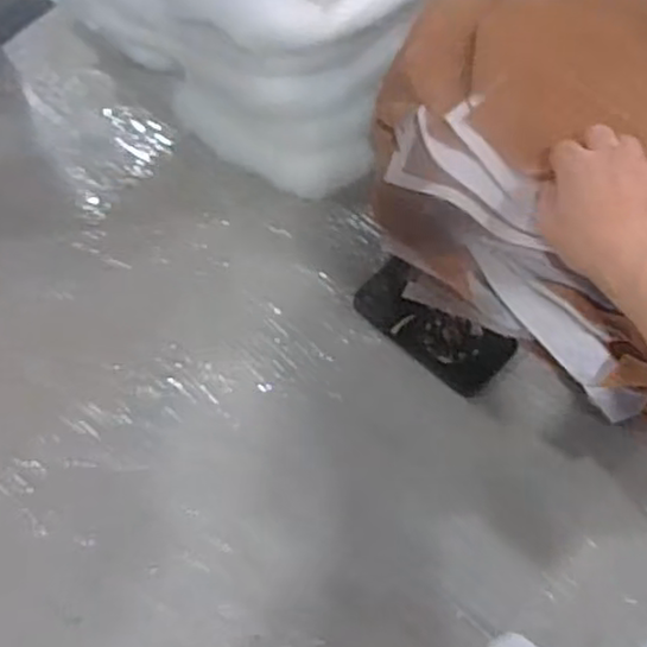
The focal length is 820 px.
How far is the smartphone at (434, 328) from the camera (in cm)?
82.9
